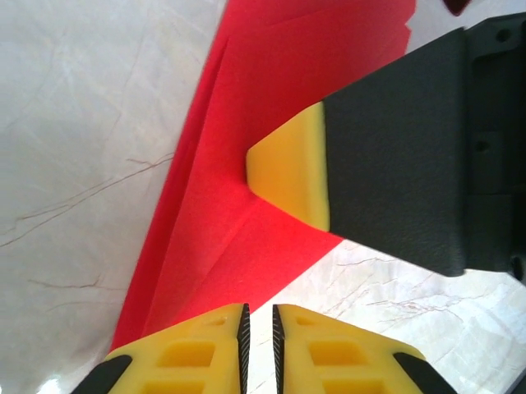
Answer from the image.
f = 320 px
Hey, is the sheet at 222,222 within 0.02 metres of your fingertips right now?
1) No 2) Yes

1

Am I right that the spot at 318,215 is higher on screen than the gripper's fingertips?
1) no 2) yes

2

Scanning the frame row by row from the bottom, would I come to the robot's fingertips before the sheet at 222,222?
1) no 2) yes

2

